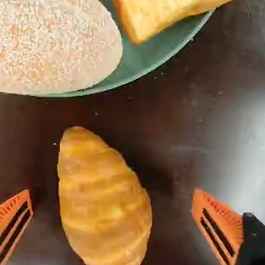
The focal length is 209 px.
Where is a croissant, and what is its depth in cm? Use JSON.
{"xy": [104, 211], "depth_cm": 14.1}
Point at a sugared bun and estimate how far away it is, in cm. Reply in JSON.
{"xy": [20, 26], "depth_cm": 9.3}
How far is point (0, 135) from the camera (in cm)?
16.5
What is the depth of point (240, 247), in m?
0.116
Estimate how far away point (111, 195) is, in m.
0.142
